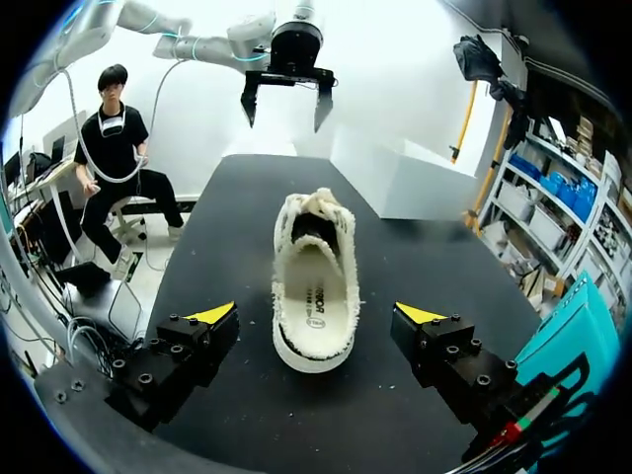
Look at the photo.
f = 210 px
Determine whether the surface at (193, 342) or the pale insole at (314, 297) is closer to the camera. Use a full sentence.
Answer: Comparing the surface at (193, 342) with the pale insole at (314, 297), the nearer to the camera is the surface at (193, 342).
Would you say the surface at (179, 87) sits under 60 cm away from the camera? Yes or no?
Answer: No.
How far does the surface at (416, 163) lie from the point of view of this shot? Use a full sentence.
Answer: The surface at (416, 163) appears at a camera distance of 35.5 cm.
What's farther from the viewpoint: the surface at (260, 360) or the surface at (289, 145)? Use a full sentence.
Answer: Of the pair the surface at (260, 360) and the surface at (289, 145), the one farther out is the surface at (289, 145).
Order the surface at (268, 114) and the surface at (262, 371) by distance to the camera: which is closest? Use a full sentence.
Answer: When the surface at (268, 114) and the surface at (262, 371) are compared by distance to the camera, the closer is the surface at (262, 371).
